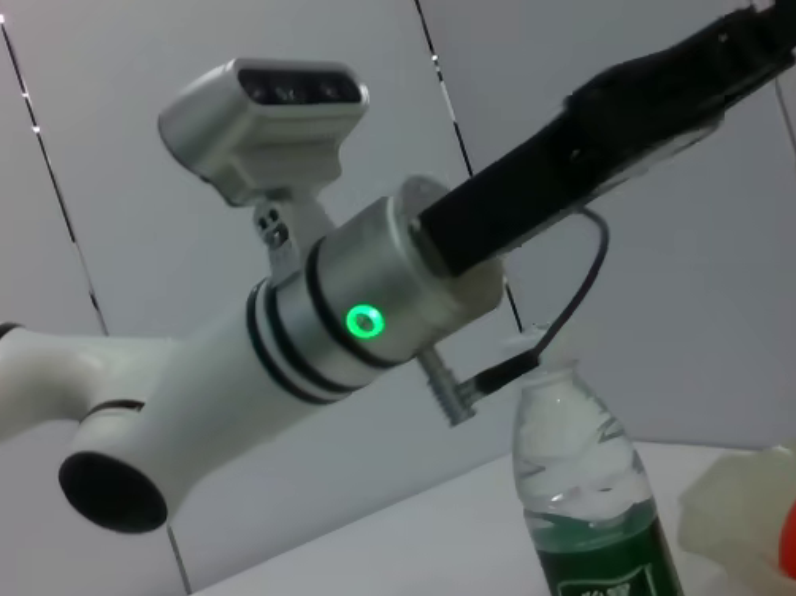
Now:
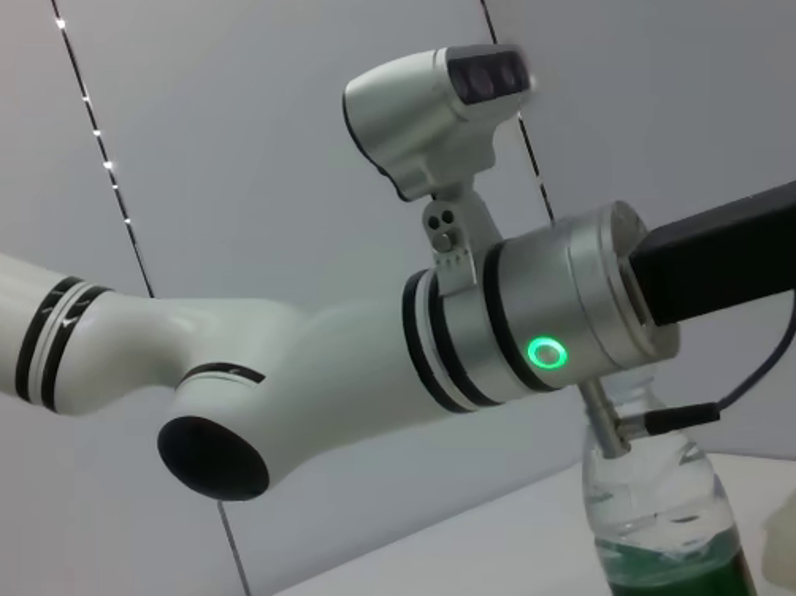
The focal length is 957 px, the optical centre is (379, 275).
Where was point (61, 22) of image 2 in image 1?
[0, 17]
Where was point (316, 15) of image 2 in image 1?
[256, 16]
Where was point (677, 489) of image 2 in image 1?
[599, 462]
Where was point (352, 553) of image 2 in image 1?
[292, 544]
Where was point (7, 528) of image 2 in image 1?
out of view
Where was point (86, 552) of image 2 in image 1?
[26, 547]
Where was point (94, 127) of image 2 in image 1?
[35, 127]
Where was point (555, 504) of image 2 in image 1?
[488, 491]
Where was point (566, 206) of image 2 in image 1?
hidden
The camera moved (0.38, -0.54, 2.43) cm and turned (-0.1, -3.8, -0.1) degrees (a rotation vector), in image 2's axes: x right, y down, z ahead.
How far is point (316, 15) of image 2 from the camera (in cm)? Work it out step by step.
Same point in image 1: (256, 16)
Lens distortion: small
With the camera's turn undone = (256, 16) rotated by (0.1, 3.8, 0.1) degrees = (320, 16)
Disparity in x = 320 - 316 = 4 px, too small to triangulate
Depth by eye ≈ 93.6 cm
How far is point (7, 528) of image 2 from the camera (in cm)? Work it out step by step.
Same point in image 1: out of view, so can't triangulate
Depth by eye ≈ 81.9 cm
